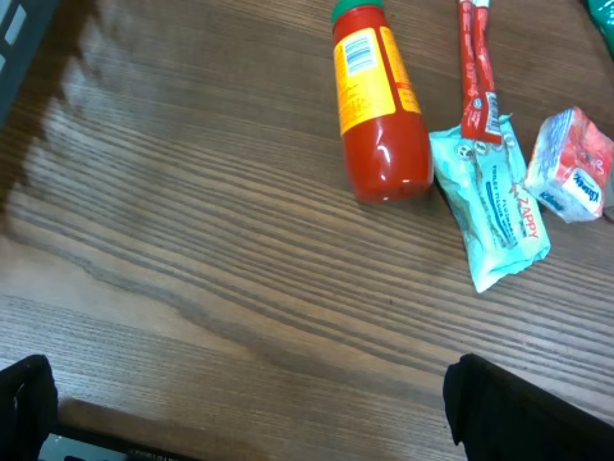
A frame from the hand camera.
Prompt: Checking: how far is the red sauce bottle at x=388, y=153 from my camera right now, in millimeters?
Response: 284 mm.

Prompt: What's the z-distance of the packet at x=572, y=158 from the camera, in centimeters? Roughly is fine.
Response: 30 cm.

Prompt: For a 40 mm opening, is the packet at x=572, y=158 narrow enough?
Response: No.

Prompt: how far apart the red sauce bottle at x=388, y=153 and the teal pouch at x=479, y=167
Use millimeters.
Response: 83 mm.

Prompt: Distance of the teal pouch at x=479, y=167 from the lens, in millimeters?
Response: 312 mm.

